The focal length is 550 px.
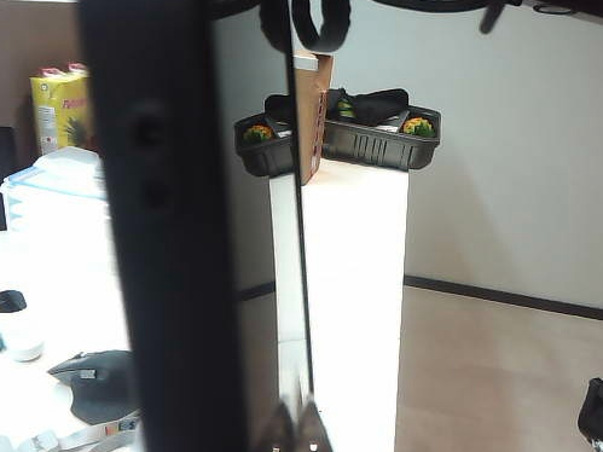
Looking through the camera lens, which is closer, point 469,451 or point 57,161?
point 57,161

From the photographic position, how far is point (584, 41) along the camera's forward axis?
1890 millimetres

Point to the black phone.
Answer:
(163,218)

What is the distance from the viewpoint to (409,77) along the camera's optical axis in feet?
6.827

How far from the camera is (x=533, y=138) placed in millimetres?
2049

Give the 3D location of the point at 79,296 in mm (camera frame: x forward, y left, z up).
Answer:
(744, 291, -92)

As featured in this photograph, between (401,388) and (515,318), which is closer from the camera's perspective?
(401,388)

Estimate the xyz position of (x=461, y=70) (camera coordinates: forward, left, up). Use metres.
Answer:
(2.024, -0.601, 0.586)

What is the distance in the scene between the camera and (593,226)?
211.3 cm

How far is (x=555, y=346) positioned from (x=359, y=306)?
5.220 ft

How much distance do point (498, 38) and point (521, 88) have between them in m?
0.206

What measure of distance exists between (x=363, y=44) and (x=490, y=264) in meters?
1.039

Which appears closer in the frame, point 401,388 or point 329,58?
point 329,58

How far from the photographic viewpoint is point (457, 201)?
2211 millimetres

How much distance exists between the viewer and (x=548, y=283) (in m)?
2.236

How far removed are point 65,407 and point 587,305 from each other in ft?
7.212

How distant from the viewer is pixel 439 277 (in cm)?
234.5

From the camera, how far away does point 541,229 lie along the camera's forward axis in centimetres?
216.5
